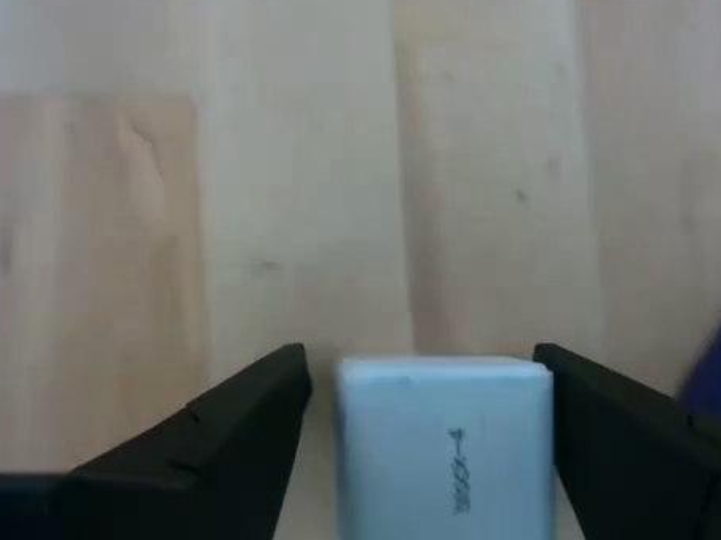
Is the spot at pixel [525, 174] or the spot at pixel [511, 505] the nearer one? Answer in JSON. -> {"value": "spot at pixel [511, 505]"}
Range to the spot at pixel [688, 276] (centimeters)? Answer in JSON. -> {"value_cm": 12.0}
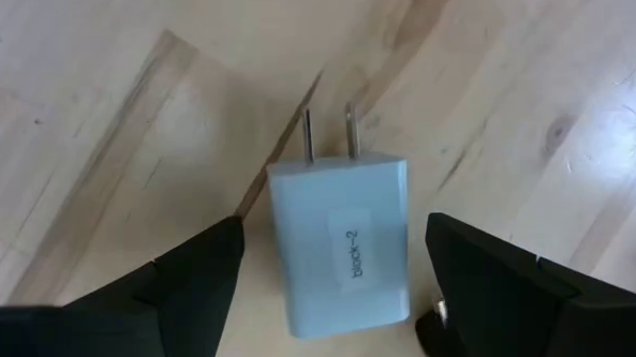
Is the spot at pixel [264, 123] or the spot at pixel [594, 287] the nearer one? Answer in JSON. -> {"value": "spot at pixel [594, 287]"}
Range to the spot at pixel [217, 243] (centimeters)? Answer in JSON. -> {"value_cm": 8.4}
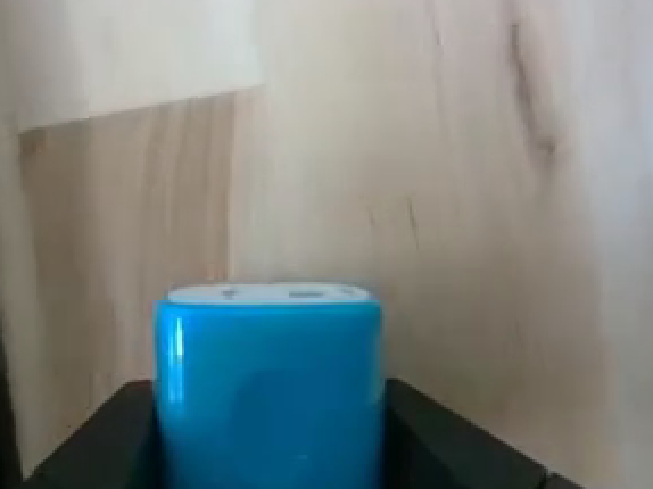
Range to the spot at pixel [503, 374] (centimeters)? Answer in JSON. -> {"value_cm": 11.1}
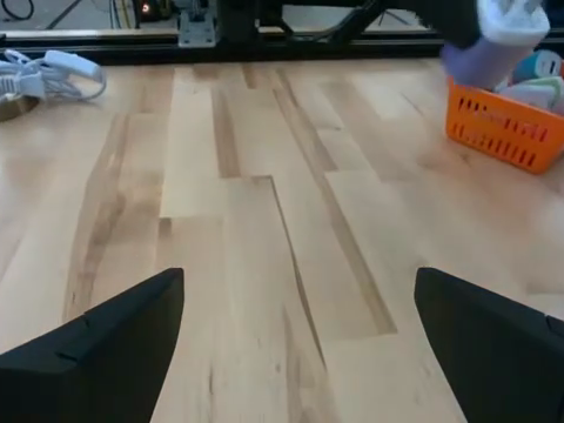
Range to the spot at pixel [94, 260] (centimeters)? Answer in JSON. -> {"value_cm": 23.1}
